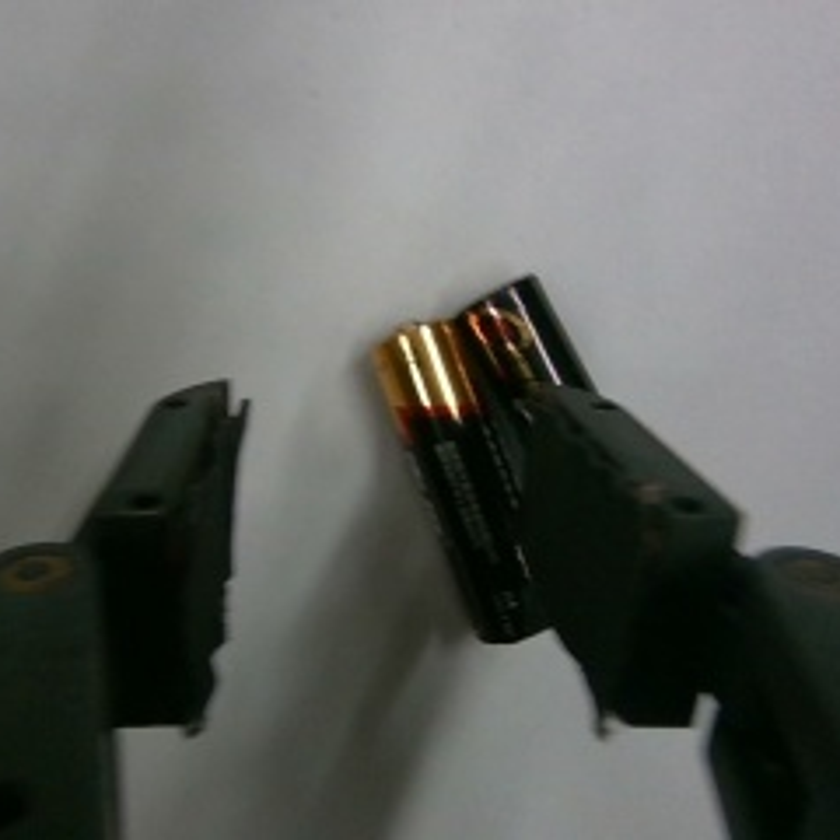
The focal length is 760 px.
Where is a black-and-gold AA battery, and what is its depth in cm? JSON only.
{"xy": [463, 477], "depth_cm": 11.2}
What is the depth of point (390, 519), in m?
0.126
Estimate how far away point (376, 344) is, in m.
0.117
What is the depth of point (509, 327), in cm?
11.3
